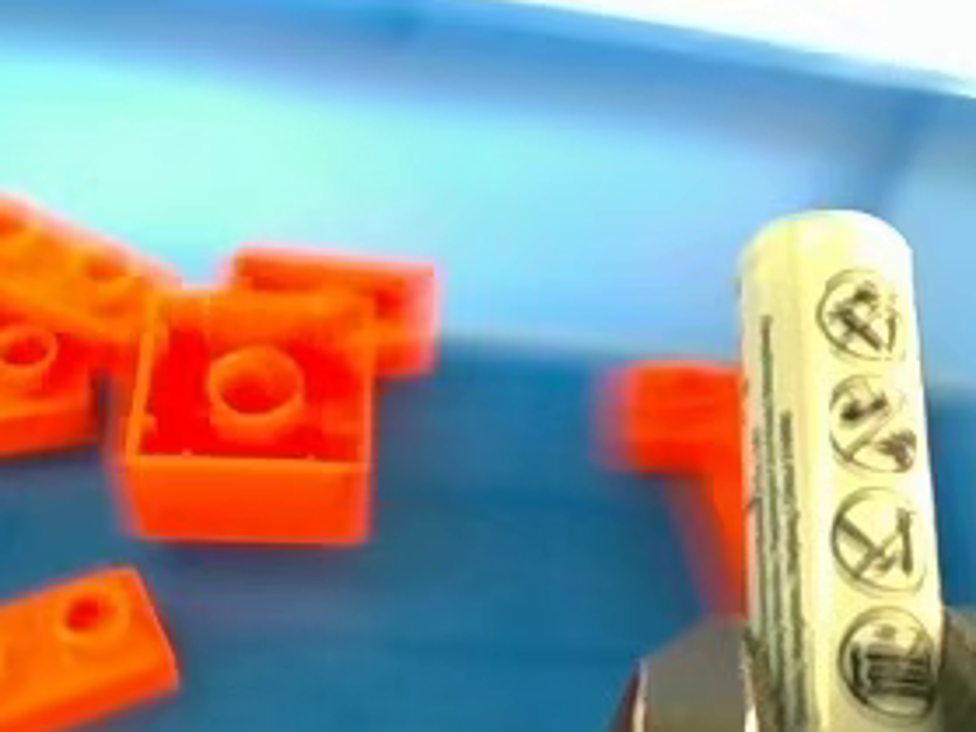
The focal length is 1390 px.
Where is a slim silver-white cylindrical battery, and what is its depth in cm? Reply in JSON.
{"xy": [848, 607], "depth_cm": 9.7}
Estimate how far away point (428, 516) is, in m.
0.205
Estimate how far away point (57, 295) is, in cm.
19.4
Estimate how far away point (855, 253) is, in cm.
10.9
